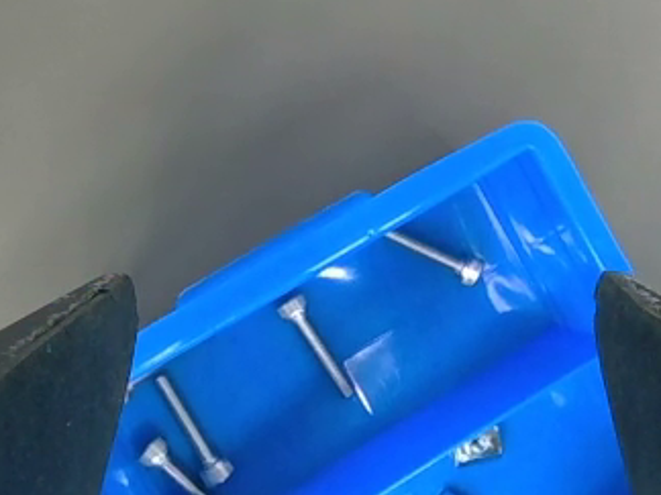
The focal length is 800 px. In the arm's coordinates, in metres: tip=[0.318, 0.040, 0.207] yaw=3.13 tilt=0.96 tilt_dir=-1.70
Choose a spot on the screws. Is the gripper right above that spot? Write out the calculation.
Screws: at (315, 343)
Going straight down, the gripper lands at: (312, 278)
Gap right in the picture ≈ 0.007 m
Gap up in the picture ≈ -0.028 m
Picture right, in the arm's axes = (cos(yaw), sin(yaw)) = (cos(3.13), sin(3.13)) = (-1.000, 0.012)
Picture up, in the arm's axes = (-sin(yaw), cos(yaw)) = (-0.012, -1.000)
Move = gap right · picture right + gap up · picture up = 0.007 · (-1.000, 0.012) + (-0.028) · (-0.012, -1.000) = (-0.007, 0.028) m
New position = tip + move = (0.318, 0.040) + (-0.007, 0.028) = (0.311, 0.068) m
Distance to move = √((-0.007)² + 0.028²) = 0.029 m
Lined up (within 0.02 m)? 0.029 ≥ 0.02, so no
